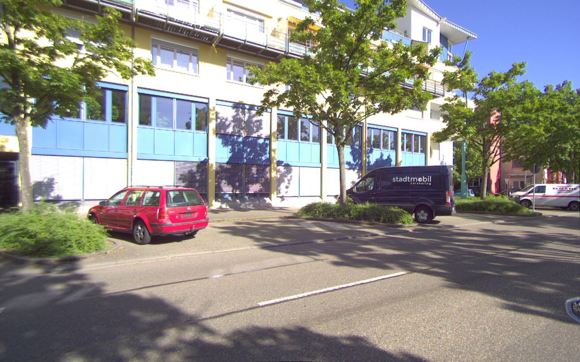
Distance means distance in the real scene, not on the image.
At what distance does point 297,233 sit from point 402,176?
648cm

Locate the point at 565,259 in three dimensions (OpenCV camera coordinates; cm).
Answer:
(582, 157, 633)

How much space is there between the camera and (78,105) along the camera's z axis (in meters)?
7.94

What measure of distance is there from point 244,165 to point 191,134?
11.4 feet

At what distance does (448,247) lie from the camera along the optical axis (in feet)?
24.9

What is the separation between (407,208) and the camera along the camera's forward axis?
1329 cm

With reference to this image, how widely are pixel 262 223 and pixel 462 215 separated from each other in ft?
36.3

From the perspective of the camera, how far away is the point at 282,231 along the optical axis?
9.77 m

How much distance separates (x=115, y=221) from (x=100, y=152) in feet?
24.9

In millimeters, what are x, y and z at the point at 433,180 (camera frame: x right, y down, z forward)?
(6041, -117, 12744)

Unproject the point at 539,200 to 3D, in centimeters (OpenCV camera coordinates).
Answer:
(1945, 130, 2341)

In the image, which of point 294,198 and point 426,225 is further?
point 294,198

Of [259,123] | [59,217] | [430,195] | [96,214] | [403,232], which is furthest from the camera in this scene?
[259,123]

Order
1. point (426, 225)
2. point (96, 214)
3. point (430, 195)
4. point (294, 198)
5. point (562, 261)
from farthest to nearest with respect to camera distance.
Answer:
1. point (294, 198)
2. point (430, 195)
3. point (426, 225)
4. point (96, 214)
5. point (562, 261)

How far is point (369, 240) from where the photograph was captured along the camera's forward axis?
860 cm

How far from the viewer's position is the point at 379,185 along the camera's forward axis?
13.9 meters

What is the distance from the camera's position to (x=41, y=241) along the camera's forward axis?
6.29 metres

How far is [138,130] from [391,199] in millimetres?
12889

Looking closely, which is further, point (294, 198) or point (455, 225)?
point (294, 198)

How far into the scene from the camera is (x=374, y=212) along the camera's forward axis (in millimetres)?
12525

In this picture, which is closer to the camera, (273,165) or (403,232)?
(403,232)

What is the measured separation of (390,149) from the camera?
25121mm

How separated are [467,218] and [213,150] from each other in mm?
13672
